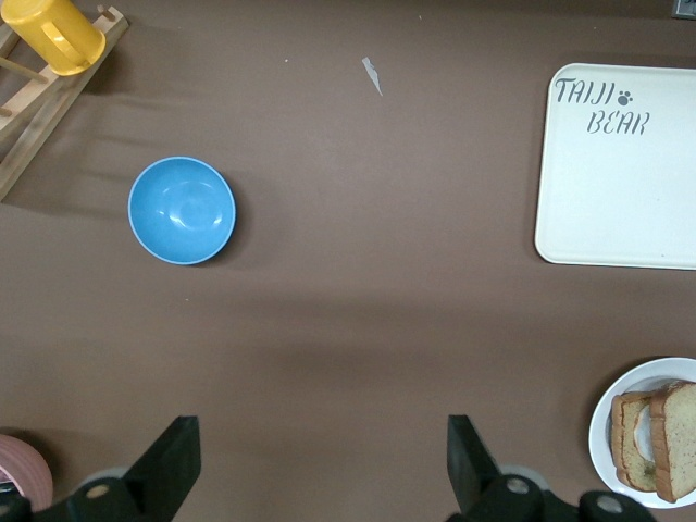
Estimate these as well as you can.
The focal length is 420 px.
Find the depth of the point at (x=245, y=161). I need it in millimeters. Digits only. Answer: 568
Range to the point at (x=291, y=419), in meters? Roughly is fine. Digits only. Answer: 0.61
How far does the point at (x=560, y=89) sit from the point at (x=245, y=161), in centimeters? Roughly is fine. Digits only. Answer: 43
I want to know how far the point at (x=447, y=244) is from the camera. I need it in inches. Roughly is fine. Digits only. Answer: 23
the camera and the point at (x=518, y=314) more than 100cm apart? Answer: no
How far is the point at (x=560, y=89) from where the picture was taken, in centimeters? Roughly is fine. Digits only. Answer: 55
